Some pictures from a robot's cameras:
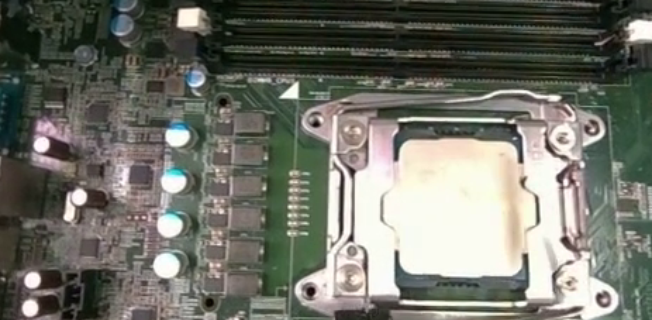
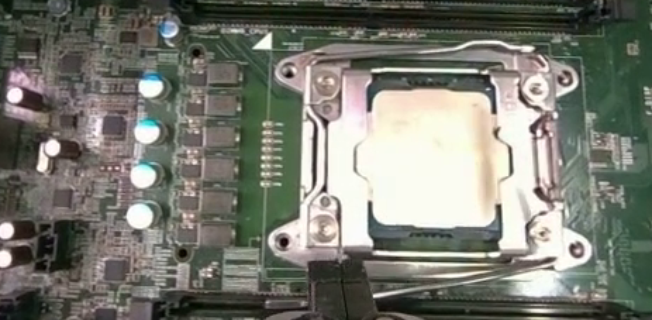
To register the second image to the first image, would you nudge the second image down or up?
Down
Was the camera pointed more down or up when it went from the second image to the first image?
Up
